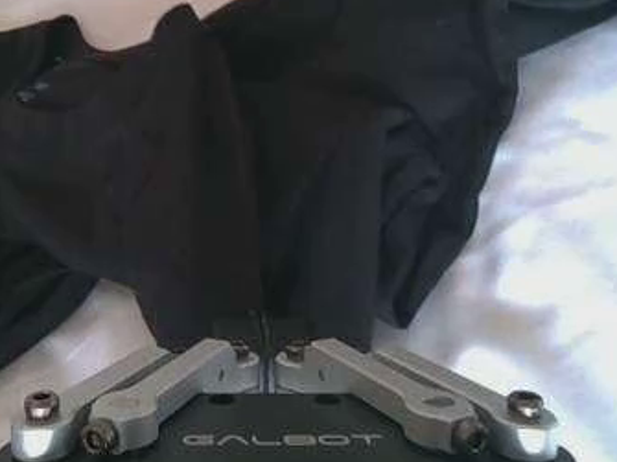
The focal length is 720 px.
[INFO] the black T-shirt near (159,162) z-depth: 29.1 centimeters
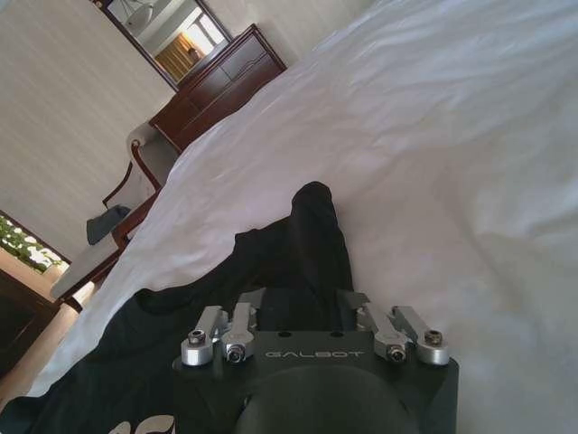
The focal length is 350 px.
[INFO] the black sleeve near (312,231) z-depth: 30.1 centimeters
